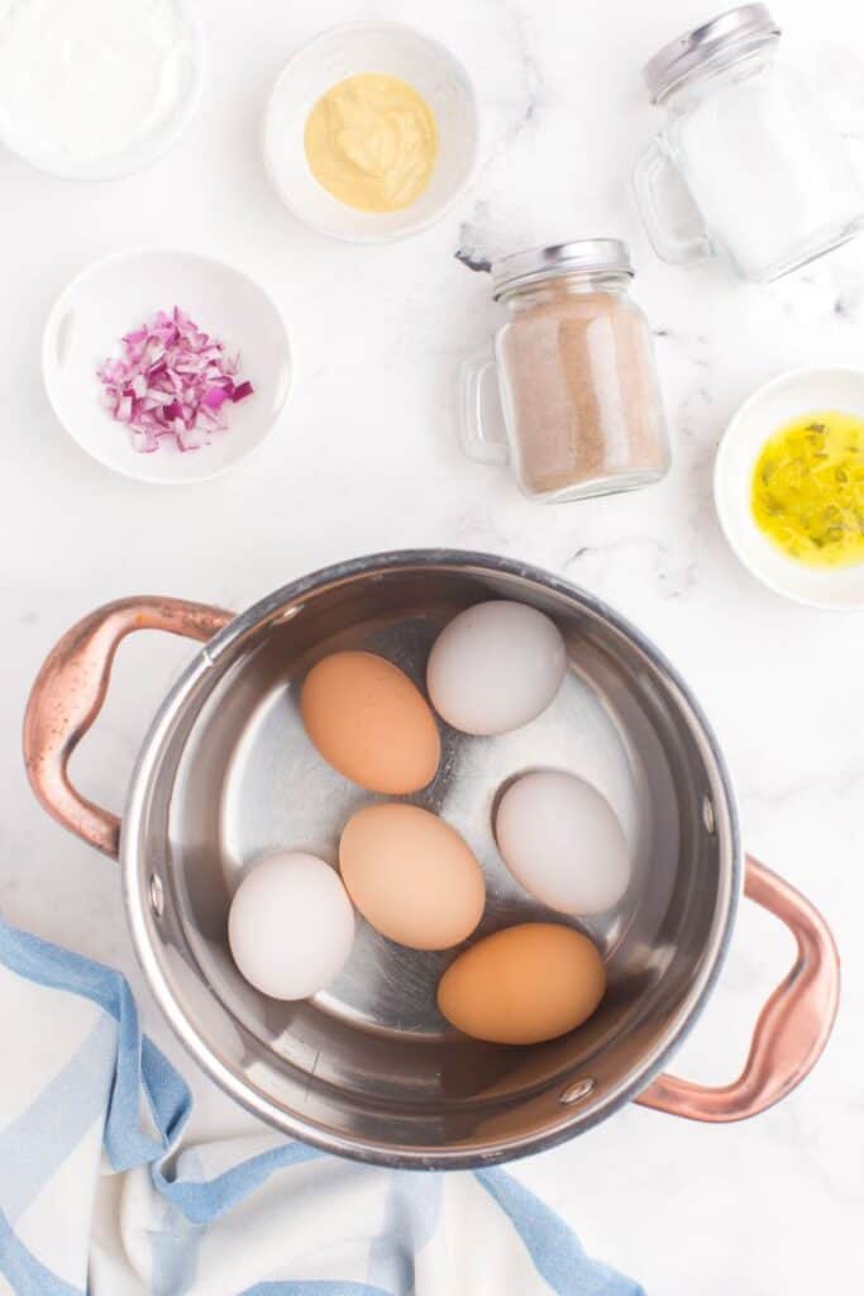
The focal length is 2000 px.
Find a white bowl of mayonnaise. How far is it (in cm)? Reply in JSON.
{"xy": [370, 130], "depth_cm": 70.8}
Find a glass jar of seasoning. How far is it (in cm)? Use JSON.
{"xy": [569, 376], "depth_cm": 67.9}
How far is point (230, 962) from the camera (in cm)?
68.4
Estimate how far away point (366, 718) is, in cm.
66.8
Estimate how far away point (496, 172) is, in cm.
71.8
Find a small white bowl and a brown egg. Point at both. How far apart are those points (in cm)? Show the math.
Small white bowl: pixel (135, 305), depth ≈ 71.4 cm
Brown egg: pixel (524, 984), depth ≈ 67.2 cm
Difference in the image plane ≈ 27.2 cm
Depth difference = 71.4 − 67.2 = 4.2 cm
Distance = √(difference in the image plane² + depth difference²) = √(27.2² + 4.2²) = 27.5 cm
